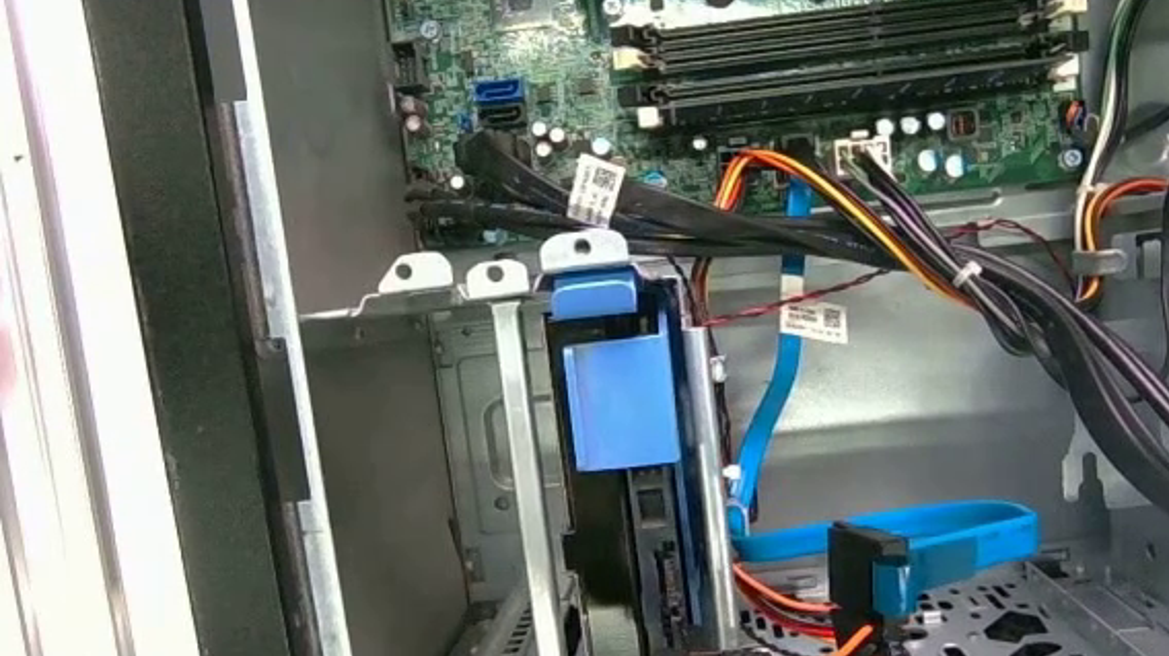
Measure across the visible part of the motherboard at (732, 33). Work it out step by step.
Physical size ~ 24.2 cm
Opposite edges: (392, 33), (1081, 33)
Size in the image = 1081 - 392 = 689 px
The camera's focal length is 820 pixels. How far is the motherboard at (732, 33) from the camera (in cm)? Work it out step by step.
Distance = focal length * physical size / size in the image = 820 * 24.2 / 689 = 28.8 cm
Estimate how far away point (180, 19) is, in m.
0.144
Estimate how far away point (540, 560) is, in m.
0.173
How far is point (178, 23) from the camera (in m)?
0.145
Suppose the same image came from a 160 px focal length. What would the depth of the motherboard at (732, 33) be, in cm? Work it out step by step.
Distance = focal length * physical size / size in the image = 160 * 24.2 / 689 = 5.6 cm
